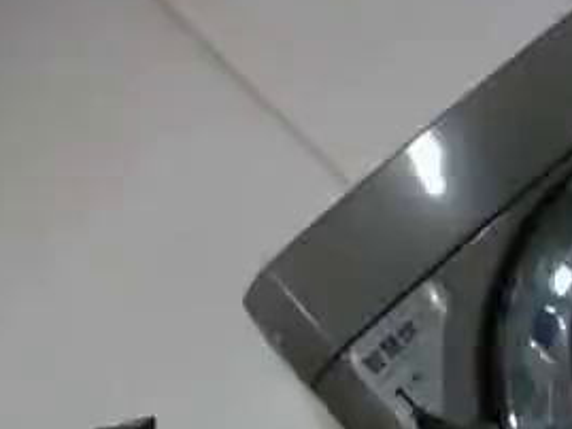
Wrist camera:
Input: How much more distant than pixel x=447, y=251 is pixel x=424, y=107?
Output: It's 0.96 m deeper.
